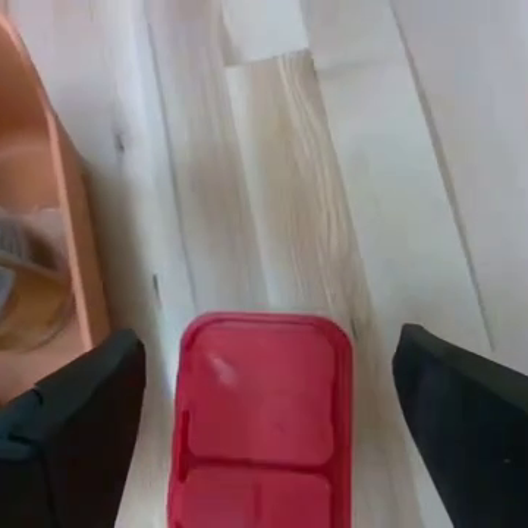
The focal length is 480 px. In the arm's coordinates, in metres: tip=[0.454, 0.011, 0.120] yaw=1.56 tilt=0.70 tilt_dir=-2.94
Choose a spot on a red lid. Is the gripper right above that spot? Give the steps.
Red lid: pixel (260, 464)
Spot straight below the gripper: (273, 359)
Offset right in the picture ≈ -0.004 m
Offset up in the picture ≈ -0.025 m
Picture right, in the arm's axes = (cos(yaw), sin(yaw)) = (cos(1.56), sin(1.56)) = (0.011, 1.000)
Picture up, in the arm's axes = (-sin(yaw), cos(yaw)) = (-1.000, 0.011)
Move = offset right × picture right + offset up × picture up = -0.004 × (0.011, 1.000) + (-0.025) × (-1.000, 0.011) = (0.025, -0.004) m
Target = tip + move = (0.454, 0.011) + (0.025, -0.004) = (0.479, 0.007) m
Length of the move = √(0.025² + (-0.004)²) = 0.025 m
Lined up (within 0.02 m)? 0.025 ≥ 0.02, so no
